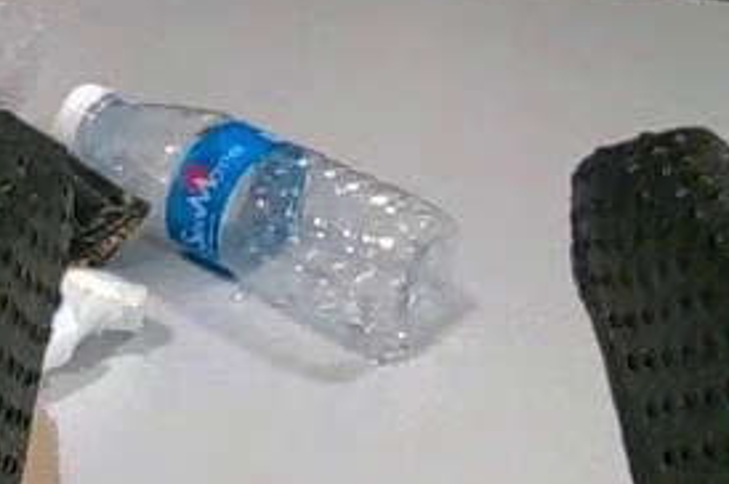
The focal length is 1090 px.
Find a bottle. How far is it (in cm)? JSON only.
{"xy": [323, 238], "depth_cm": 33.9}
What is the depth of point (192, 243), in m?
0.36
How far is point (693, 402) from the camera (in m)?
0.08
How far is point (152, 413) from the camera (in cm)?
30.5
